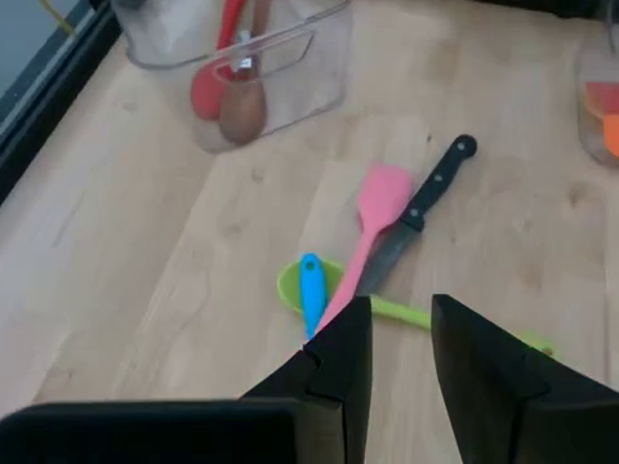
Suppose a fan blew on the black-handled knife at pixel x=423, y=212 from the side that faces away from the centre of the picture. Which way would it get pushed, left or right? Left
To carry something from the blue spatula at pixel x=311, y=290 over to the black-handled knife at pixel x=423, y=212, which direction in the camera image does the arm travel, left or right? Right
